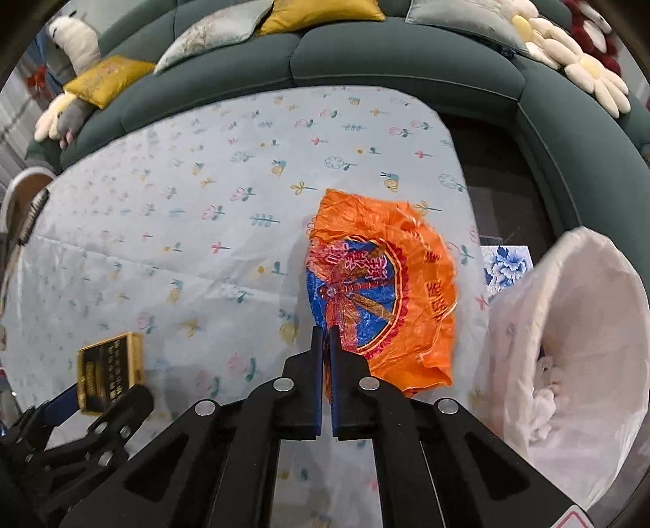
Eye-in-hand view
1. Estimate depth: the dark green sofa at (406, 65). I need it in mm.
472 mm
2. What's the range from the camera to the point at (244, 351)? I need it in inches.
5.9 in
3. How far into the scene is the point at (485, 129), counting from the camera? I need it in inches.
31.5 in
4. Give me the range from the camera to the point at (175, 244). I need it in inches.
7.5 in
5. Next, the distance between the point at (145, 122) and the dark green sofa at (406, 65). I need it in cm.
87.7 cm
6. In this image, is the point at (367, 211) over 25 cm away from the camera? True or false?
False
